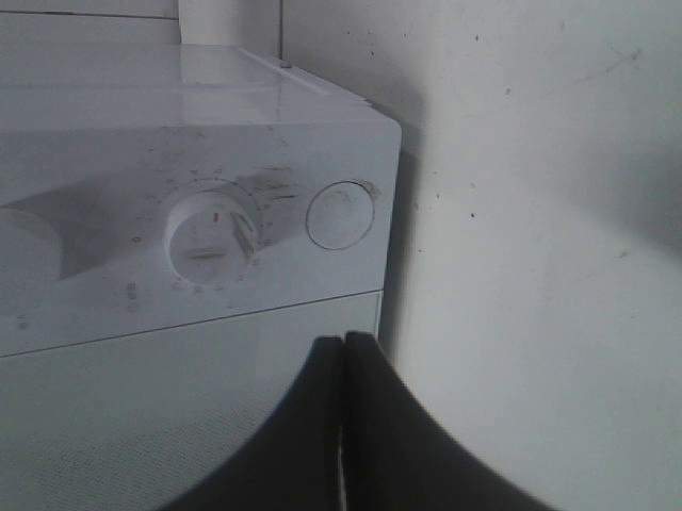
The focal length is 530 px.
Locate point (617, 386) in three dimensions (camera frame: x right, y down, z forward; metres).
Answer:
(0.086, 0.048, 0.168)

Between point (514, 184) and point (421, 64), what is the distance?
0.287 feet

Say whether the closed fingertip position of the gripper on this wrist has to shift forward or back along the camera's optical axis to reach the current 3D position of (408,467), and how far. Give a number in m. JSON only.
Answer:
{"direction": "back", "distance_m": 0.052}

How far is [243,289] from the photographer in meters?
0.249

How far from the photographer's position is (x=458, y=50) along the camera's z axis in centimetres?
22.9

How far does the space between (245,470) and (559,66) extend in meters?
0.163

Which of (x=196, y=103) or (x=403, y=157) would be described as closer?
(x=196, y=103)

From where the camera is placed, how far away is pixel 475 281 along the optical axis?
0.231 metres

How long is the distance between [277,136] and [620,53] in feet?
0.426

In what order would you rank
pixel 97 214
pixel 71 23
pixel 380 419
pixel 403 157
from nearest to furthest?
1. pixel 380 419
2. pixel 97 214
3. pixel 403 157
4. pixel 71 23

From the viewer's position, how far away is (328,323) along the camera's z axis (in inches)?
10.88

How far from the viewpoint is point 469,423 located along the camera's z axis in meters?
0.245

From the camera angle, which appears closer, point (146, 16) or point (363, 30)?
point (363, 30)

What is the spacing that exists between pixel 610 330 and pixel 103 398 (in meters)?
0.211

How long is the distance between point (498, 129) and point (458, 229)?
0.050 metres

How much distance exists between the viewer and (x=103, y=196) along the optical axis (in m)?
0.209

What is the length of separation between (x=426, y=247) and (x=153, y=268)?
129mm

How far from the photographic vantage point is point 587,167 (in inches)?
6.73

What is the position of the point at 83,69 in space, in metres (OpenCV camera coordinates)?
(-0.150, -0.096, 0.314)

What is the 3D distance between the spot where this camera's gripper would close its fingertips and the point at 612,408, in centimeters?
10.2

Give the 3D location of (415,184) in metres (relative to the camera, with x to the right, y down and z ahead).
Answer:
(0.038, -0.026, 0.273)

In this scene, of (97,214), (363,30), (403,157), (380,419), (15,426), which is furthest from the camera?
(363,30)

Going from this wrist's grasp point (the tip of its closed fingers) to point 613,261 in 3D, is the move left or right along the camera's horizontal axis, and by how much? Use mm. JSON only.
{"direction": "right", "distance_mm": 84}

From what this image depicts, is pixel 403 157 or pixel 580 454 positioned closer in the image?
pixel 580 454

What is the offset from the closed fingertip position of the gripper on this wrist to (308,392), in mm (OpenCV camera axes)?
(-6, -5, -31)

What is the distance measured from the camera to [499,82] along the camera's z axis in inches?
8.15

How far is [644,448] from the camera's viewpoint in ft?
0.526
